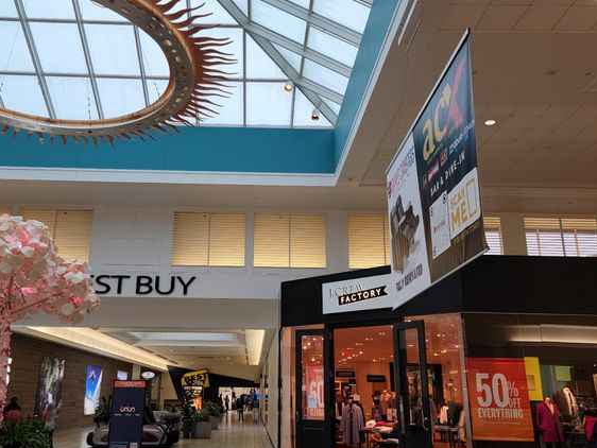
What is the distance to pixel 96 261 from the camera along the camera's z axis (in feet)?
45.1

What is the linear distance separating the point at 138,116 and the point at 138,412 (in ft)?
29.7

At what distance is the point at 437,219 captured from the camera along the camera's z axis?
4.83 meters

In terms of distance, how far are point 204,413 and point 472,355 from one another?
41.4ft

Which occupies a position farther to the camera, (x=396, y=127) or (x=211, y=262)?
(x=211, y=262)

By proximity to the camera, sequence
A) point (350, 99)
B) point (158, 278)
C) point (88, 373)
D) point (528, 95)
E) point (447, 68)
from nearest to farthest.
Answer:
point (447, 68), point (528, 95), point (350, 99), point (158, 278), point (88, 373)

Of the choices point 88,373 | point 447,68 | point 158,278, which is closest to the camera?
point 447,68

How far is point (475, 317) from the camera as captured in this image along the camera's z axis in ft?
32.5

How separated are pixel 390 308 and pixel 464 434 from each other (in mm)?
2417

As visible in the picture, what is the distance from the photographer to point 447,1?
671 cm

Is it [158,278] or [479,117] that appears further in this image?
[158,278]

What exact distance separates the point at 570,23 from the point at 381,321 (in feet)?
19.8

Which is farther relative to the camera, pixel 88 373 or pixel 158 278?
pixel 88 373

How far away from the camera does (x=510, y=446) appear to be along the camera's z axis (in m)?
9.56

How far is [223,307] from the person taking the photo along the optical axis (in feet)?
46.2

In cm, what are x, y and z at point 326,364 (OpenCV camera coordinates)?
(54, 277, 1168)

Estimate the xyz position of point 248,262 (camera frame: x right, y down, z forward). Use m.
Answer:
(-1.23, 0.93, 14.12)

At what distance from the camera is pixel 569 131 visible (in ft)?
34.2

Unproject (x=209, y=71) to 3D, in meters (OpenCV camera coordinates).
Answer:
(-0.92, -1.58, 6.01)

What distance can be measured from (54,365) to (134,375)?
34.4 feet

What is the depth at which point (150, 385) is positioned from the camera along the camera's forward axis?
30678 millimetres

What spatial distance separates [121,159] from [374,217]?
629 centimetres

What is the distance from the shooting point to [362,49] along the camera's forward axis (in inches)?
373
